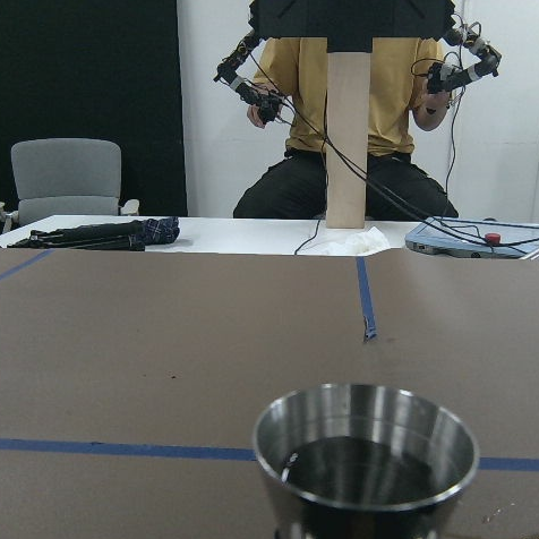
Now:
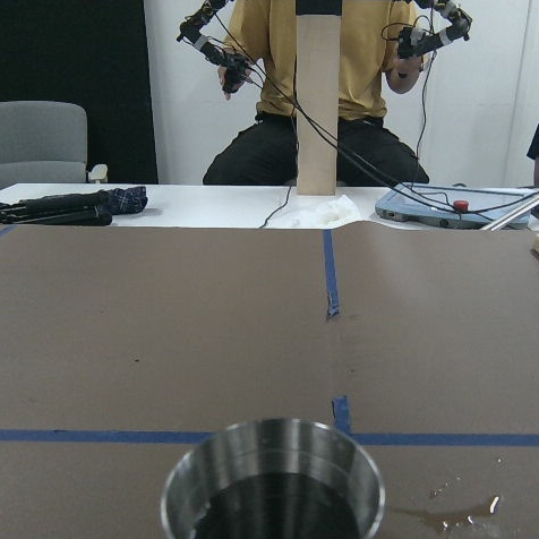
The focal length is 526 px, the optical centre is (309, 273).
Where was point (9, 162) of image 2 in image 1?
[45, 196]
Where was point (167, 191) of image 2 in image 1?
[197, 224]
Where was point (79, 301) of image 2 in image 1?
[115, 320]
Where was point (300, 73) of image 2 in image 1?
[331, 108]
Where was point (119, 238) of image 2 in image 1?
[154, 262]
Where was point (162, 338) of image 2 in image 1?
[198, 356]
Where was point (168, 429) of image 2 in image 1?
[205, 445]
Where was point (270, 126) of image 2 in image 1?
[299, 161]
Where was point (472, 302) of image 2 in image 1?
[514, 328]
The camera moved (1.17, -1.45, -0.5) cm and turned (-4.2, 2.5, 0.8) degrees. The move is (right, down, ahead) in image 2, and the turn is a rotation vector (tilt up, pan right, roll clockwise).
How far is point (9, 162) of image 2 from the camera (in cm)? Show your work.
In image 1: (45, 196)
Lens distortion: small
Without the rotation = (45, 196) rotated by (4.2, -2.5, -0.8) degrees = (10, 158)
Shift in y = 158 − 162 = -4 px, too small to triangulate
Estimated depth ≈ 213.9 cm
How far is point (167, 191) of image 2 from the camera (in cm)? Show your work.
In image 1: (197, 224)
Lens distortion: small
Without the rotation = (197, 224) rotated by (4.2, -2.5, -0.8) degrees = (171, 186)
Shift in y = 186 − 191 = -5 px, too small to triangulate
Estimated depth ≈ 127.0 cm
